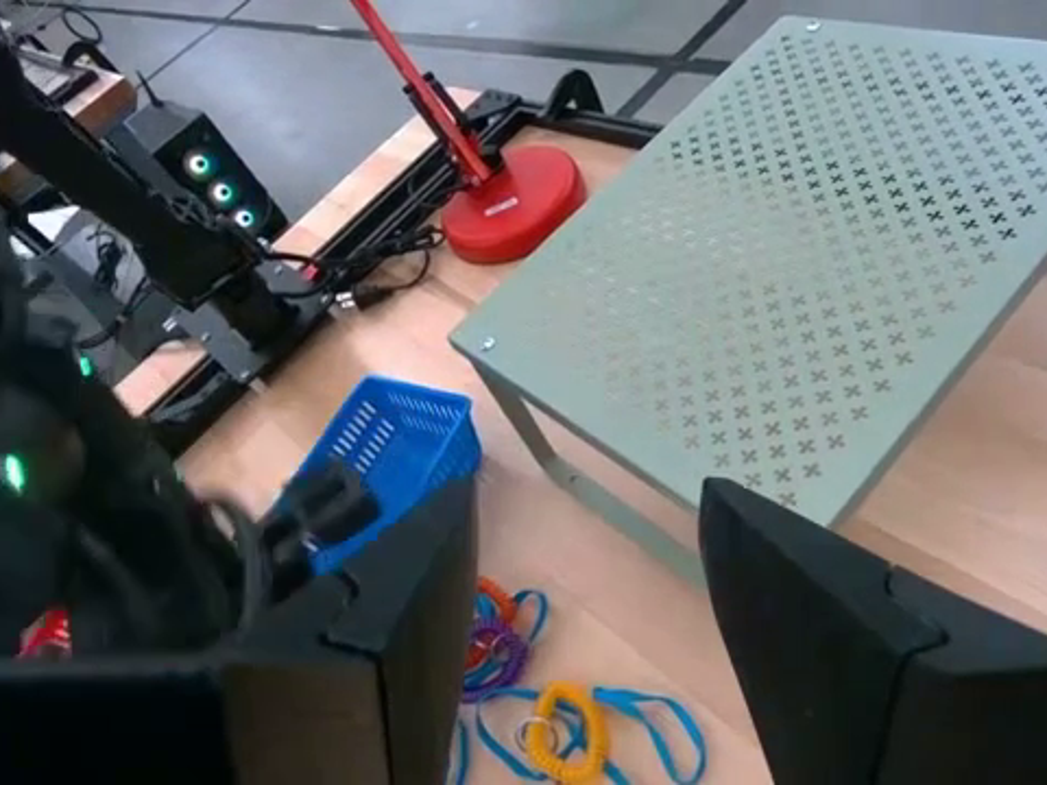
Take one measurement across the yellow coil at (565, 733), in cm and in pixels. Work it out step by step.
True size ~ 4.6 cm
Endpoints: (528, 733), (607, 733)
Apparent size = 607 - 528 = 79 px
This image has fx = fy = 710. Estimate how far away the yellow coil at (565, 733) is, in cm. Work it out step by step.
Depth = focal length * true size / apparent size = 710 * 4.6 / 79 = 41.3 cm
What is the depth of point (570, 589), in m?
0.453
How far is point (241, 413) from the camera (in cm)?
69.0
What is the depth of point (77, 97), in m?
1.648
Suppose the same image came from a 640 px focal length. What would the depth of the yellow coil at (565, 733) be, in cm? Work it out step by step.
Depth = focal length * true size / apparent size = 640 * 4.6 / 79 = 37.3 cm
